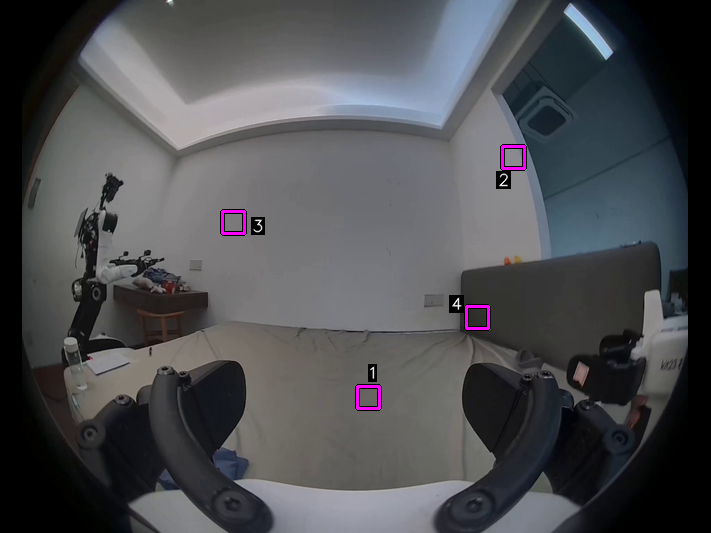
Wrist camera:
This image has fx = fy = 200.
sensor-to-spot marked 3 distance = 1.5 m
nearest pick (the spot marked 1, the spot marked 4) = The spot marked 1
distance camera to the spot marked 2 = 0.8 m
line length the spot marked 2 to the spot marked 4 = 1.1 m
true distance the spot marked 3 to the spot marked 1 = 1.7 m
